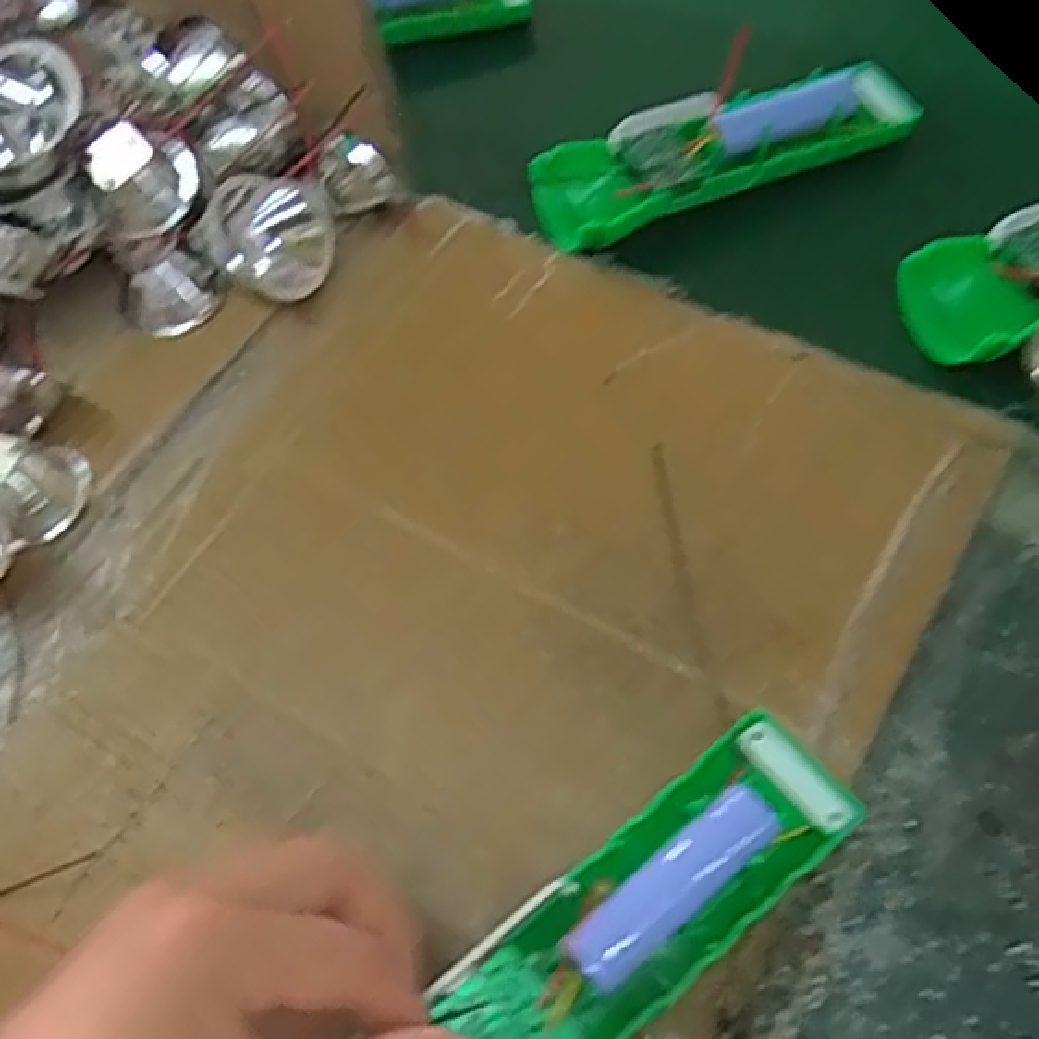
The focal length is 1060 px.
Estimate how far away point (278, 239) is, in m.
0.411
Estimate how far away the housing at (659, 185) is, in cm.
44.6
